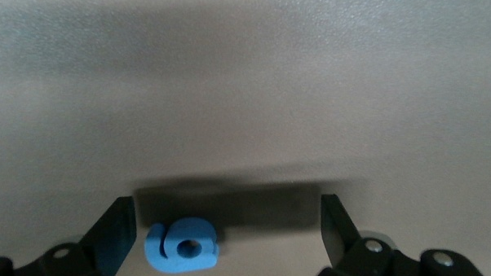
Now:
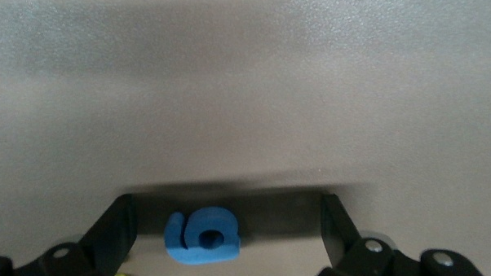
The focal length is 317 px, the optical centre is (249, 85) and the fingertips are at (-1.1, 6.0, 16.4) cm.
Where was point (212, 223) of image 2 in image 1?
[191, 234]
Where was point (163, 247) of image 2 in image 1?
[144, 255]
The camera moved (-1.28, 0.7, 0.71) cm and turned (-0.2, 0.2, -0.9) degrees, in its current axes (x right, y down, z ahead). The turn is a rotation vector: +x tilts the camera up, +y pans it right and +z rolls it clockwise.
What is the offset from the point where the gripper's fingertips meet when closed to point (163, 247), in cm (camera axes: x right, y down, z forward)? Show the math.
Same point in image 1: (144, 255)
Lens distortion: small
With the camera's turn undone = (144, 255) rotated by (0.2, -0.2, 0.9) degrees = (140, 252)
Shift in x = 140 − 163 = -23 px
Pixels from centre = 140 − 249 = -109 px
Depth = (focal length × move right − pixels from centre × move ahead) ÷ shift = (317 × (-1.28) − (-109) × 0.71) ÷ (-23) = (-405.76 − (-77.39)) ÷ (-23) = -328.37 ÷ (-23) = 14.3 cm
Right of the camera = (x − centre x) × depth ÷ focal length = (163 − 249) × 14.3 ÷ 317 = -3.9 cm
Down from the camera = (y − centre y) × depth ÷ focal length = (247 − 85) × 14.3 ÷ 317 = 7.3 cm
Offset = (right, down, depth) − fingertips = (-3.9, 7.3, 14.3) − (-1.1, 6.0, 16.4) = (-2.8, 1.3, -2.1) cm
Would the fingertips close on that exact spot? maybe
